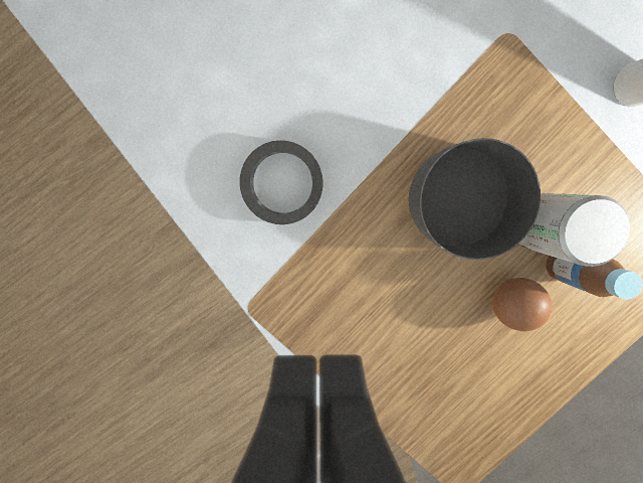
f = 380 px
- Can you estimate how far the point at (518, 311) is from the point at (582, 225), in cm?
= 12.2
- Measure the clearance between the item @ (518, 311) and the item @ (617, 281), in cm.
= 2.7
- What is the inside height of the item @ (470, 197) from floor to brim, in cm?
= 6.5
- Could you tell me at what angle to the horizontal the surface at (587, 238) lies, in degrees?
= 0
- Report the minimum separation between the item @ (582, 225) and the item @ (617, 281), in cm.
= 1.1
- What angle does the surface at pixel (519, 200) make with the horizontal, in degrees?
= 87
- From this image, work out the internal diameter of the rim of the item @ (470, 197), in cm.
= 13.2
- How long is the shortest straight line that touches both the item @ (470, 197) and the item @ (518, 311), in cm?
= 5.1
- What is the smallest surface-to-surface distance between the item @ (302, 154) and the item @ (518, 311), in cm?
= 25.3
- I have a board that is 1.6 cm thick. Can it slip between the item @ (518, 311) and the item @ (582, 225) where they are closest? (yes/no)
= Yes.
